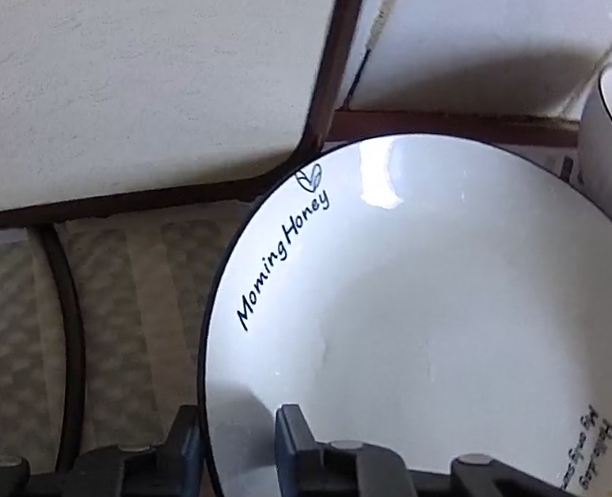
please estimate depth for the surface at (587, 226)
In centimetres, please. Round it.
~22 centimetres

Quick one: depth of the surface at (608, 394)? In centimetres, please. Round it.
~19 centimetres

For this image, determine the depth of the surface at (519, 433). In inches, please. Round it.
~7 inches

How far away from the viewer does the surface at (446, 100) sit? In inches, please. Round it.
~12 inches

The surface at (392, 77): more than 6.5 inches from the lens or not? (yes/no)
Yes

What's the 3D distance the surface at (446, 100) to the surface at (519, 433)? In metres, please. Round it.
~0.18 metres

